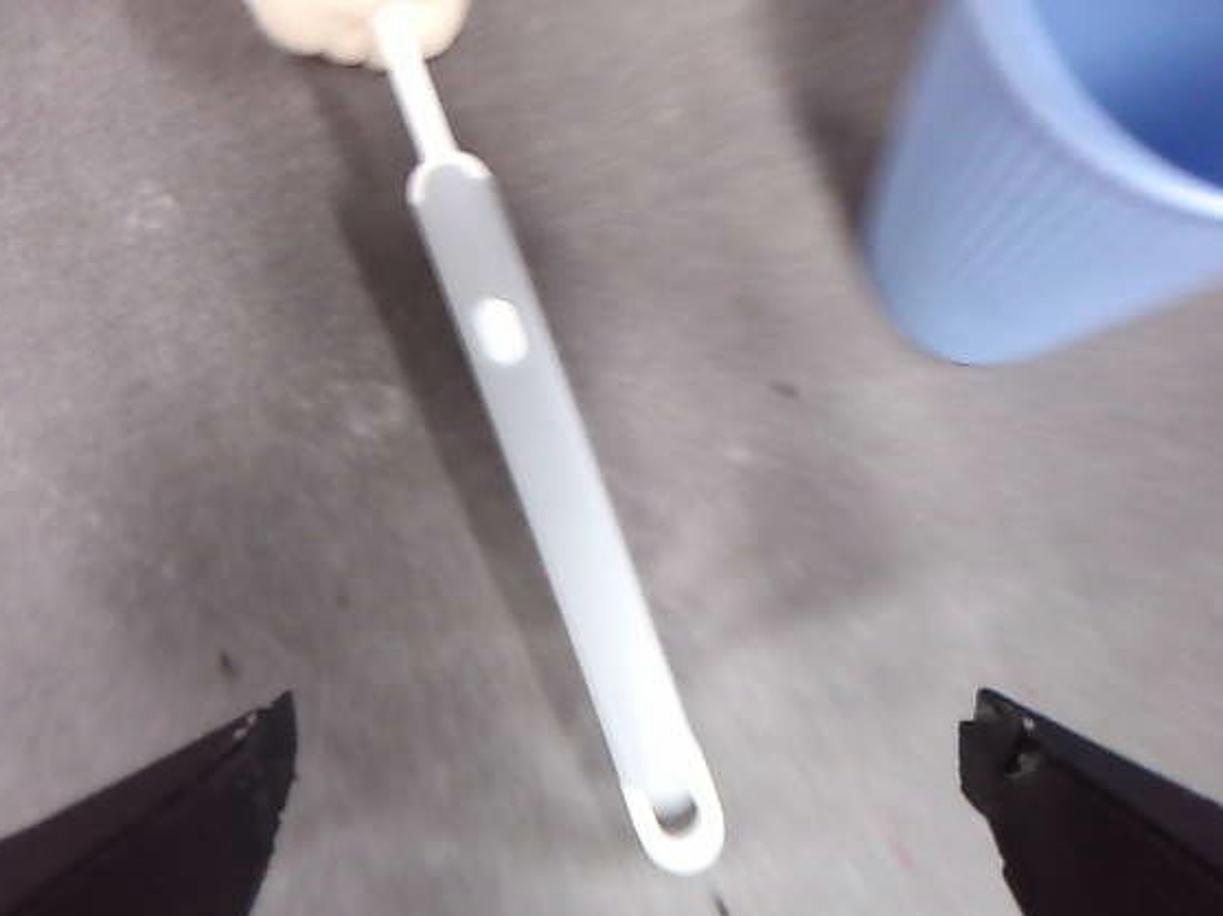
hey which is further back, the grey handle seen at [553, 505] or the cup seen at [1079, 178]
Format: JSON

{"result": "grey handle"}

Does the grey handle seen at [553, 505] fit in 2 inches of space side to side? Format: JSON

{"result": true}

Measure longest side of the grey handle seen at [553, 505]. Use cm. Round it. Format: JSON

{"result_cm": 17}

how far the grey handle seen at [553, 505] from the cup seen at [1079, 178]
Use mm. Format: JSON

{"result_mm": 119}

